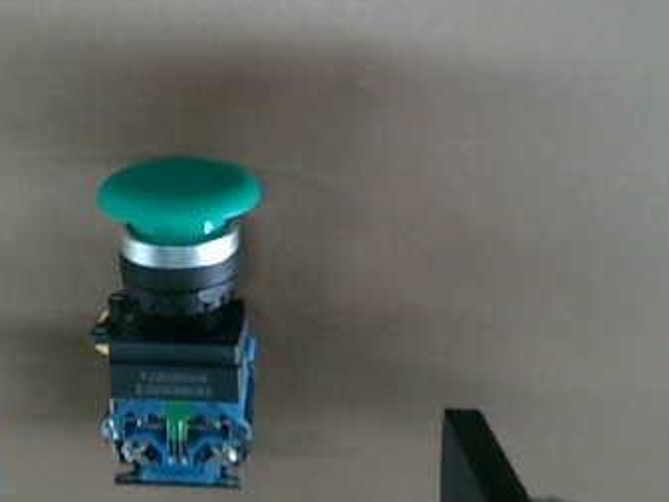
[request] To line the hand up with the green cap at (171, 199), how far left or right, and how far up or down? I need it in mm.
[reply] 13mm to the left, 46mm up
